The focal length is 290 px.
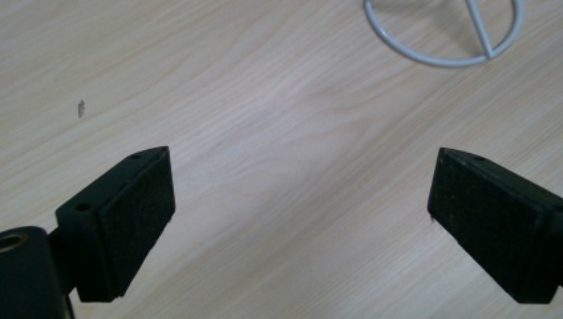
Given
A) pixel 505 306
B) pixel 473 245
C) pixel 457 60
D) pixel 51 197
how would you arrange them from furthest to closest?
pixel 457 60 > pixel 51 197 > pixel 505 306 > pixel 473 245

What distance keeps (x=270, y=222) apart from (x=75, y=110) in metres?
0.186

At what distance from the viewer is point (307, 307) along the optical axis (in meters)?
0.191

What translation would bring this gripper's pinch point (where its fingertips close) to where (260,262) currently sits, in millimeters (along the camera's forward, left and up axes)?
(88, 24, -69)

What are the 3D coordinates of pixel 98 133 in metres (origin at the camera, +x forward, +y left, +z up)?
(0.230, 0.147, 0.021)

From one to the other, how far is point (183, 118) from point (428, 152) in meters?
0.194

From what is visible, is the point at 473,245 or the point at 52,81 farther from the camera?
the point at 52,81

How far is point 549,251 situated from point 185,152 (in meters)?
0.211

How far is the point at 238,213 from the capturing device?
0.689 ft

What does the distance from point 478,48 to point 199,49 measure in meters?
0.242

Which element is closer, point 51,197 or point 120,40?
point 51,197

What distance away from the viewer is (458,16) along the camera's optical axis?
0.841 feet

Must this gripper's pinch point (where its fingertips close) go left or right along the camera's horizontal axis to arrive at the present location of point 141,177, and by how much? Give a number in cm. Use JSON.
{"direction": "left", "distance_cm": 4.8}

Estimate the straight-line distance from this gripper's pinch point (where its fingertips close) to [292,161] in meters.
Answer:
0.109

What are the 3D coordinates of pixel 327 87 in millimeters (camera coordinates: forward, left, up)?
(239, -38, 60)

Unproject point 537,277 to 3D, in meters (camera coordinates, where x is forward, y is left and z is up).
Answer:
(0.063, -0.056, -0.026)

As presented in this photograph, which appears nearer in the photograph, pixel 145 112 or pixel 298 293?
pixel 298 293

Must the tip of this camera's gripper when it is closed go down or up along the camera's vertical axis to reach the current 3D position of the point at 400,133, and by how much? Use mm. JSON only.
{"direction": "up", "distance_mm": 22}

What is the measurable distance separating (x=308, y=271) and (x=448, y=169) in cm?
13.5

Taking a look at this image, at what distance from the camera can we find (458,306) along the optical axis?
18.9 cm

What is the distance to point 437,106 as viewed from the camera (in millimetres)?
232

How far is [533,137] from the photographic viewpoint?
0.732 feet

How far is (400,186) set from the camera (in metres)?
0.214

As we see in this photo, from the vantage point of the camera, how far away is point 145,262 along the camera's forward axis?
7.90 inches

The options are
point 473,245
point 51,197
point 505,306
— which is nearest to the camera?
point 473,245

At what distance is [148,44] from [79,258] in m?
0.240

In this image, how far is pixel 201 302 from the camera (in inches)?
7.59
